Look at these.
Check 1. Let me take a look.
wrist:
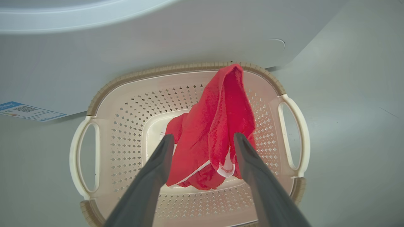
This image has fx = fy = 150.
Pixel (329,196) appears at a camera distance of 38.9 centimetres.
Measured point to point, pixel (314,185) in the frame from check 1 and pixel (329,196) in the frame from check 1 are 5.5 centimetres apart.
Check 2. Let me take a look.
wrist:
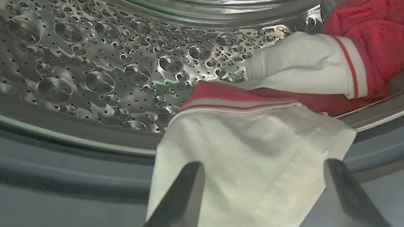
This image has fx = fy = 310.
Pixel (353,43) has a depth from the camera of 23.7 centimetres.
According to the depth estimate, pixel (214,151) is 16.8 centimetres from the camera.
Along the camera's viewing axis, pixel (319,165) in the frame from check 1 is 39.6 centimetres out.
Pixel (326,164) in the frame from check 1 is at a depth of 40.0 centimetres.
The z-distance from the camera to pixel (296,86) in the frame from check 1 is 41.7 centimetres.
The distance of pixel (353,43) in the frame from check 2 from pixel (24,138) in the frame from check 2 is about 23.2 centimetres.
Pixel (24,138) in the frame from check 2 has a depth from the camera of 16.8 centimetres.
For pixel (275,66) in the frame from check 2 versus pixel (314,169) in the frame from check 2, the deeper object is pixel (275,66) in the frame from check 2.
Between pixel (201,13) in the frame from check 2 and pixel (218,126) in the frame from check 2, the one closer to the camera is pixel (218,126) in the frame from check 2.
